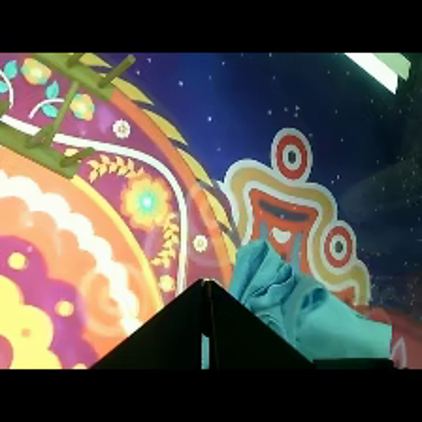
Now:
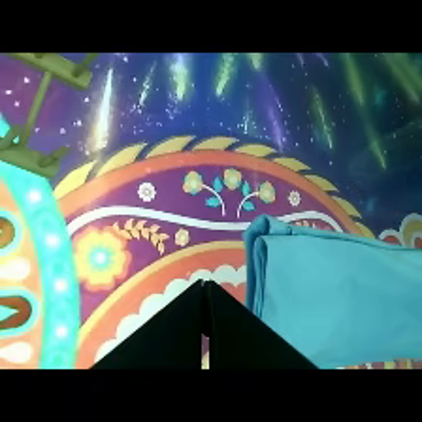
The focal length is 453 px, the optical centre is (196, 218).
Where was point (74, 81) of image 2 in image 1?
[98, 93]
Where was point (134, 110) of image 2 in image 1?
hidden
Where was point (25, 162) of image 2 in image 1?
[48, 161]
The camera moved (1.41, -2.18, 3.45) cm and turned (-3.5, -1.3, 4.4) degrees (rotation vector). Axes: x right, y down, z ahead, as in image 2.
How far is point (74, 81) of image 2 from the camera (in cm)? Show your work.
Same point in image 1: (98, 93)
Lens distortion: small
With the camera's turn undone = (98, 93) rotated by (3.5, 1.3, -4.4) degrees = (97, 71)
Shift in x = 97 - 74 = 23 px
Pixels from centre = 97 - 196 = -99 px
Depth = (focal length × move right - pixels from centre × move ahead) / shift = (453 × 1.41 - (-99) × 3.45) / 23 = (638.73 - (-341.55)) / 23 = 980.28 / 23 = 42.6 cm
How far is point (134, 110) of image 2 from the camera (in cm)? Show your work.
Same point in image 1: hidden, so can't triangulate
Depth by eye ≈ 46.3 cm
